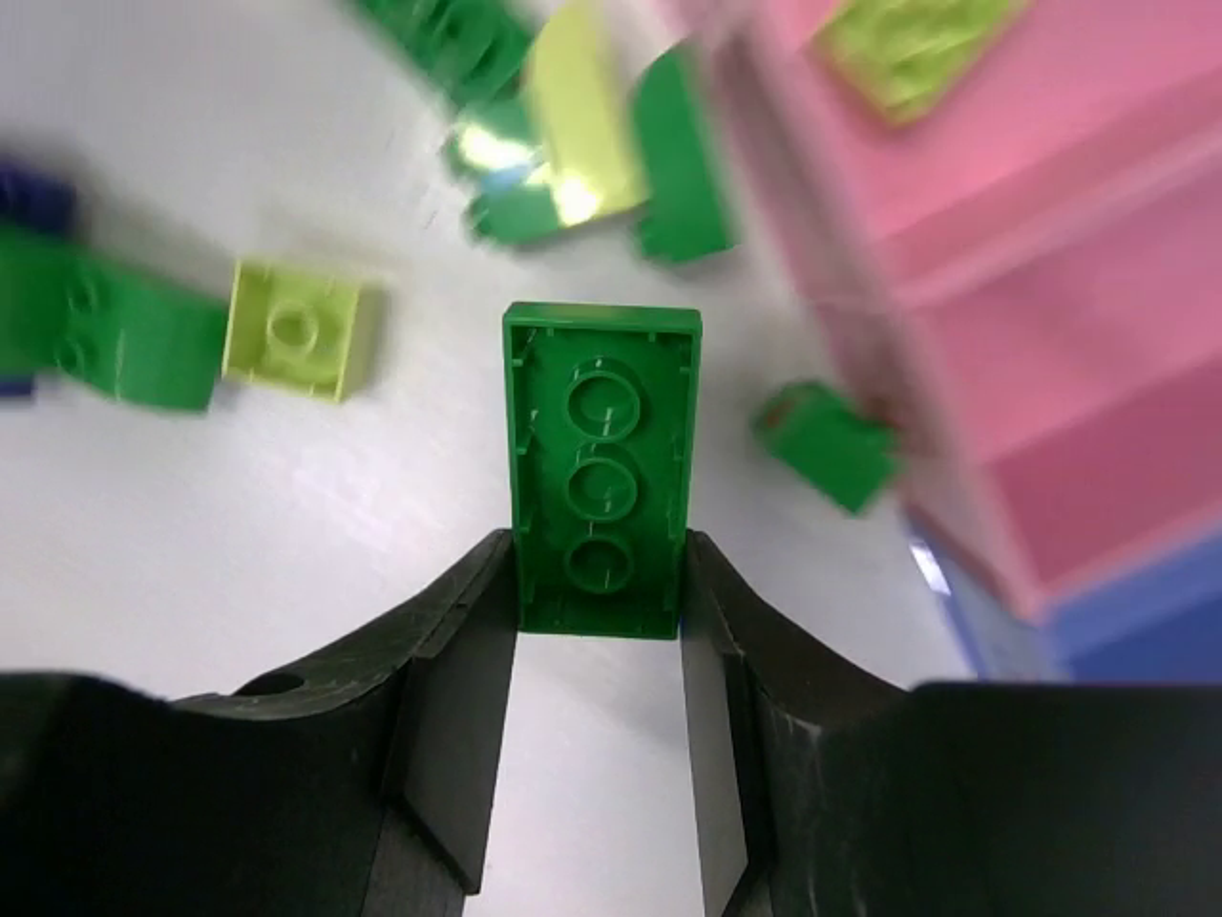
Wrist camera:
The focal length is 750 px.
In a Ken Burns effect going from the small green brick @ (808,425) to the lime square brick @ (302,325), does the view drift right or left? Format: JSON
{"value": "left"}
From the camera's view, would pushing the small green brick @ (808,425) on its left side make it slide toward the lime square brick @ (302,325)? Format: JSON
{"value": "no"}
